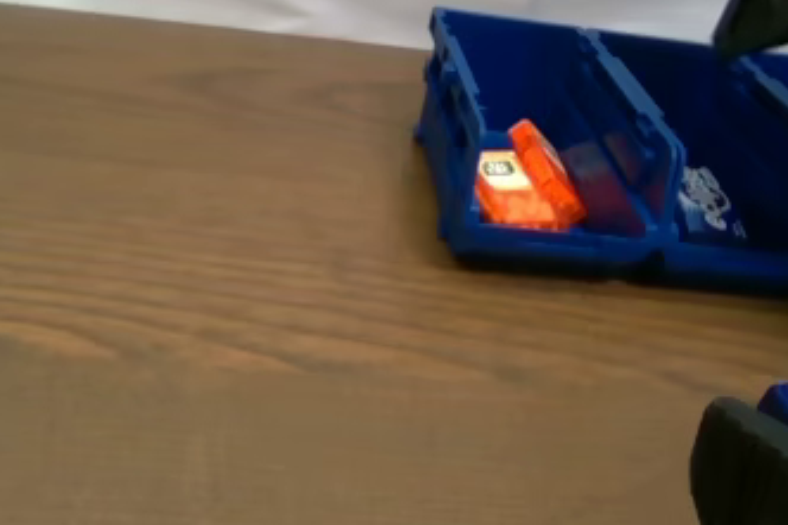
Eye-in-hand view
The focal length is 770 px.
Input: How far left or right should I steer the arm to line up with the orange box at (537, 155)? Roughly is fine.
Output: Best guess: 11 centimetres to the right.
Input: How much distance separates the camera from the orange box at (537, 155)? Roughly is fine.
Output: Estimated at 44 centimetres.
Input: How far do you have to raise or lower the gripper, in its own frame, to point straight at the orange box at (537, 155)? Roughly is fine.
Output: Shift 12 centimetres down.
